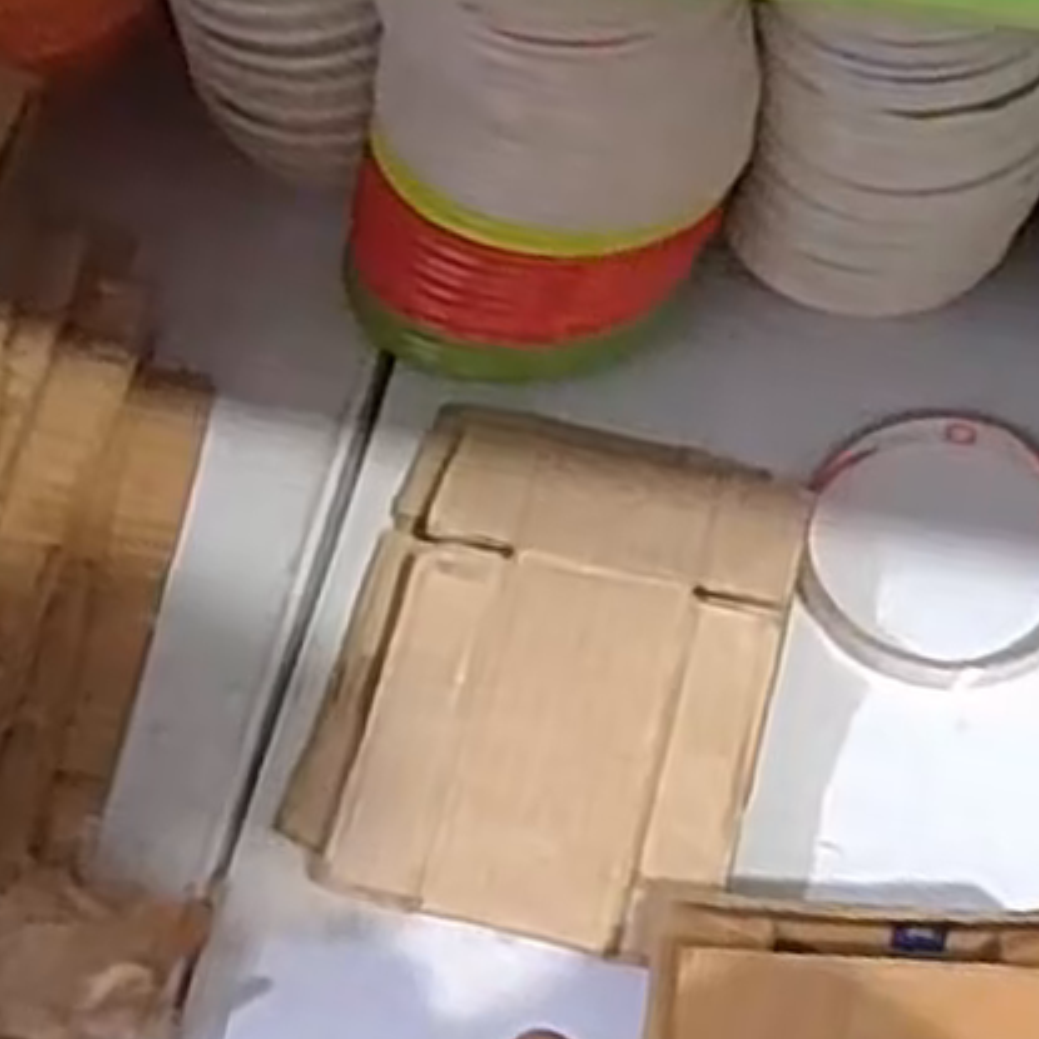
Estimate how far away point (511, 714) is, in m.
0.46
